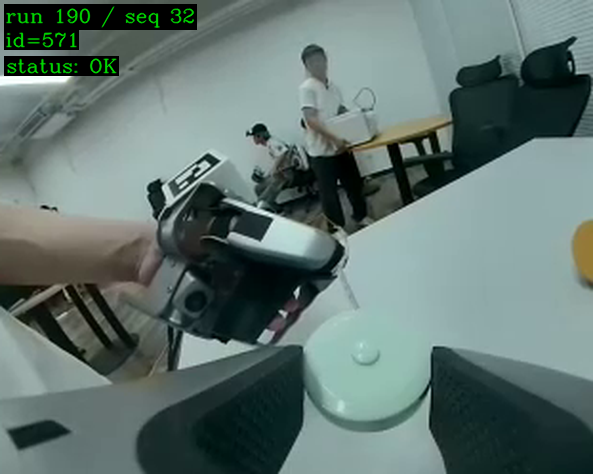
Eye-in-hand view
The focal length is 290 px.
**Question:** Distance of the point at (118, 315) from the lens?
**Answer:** 3.15 metres.

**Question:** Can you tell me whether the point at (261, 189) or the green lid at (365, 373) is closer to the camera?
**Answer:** The green lid at (365, 373).

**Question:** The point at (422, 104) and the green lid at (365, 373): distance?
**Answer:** 4.02 metres.

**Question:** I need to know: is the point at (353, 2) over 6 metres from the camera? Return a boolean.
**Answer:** False

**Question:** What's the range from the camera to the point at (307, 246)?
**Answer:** 0.19 metres.

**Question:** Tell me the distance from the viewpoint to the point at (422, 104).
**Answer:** 3.31 metres.

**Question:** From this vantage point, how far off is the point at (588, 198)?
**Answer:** 0.30 metres.

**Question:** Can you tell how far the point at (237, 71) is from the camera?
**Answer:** 3.65 metres.

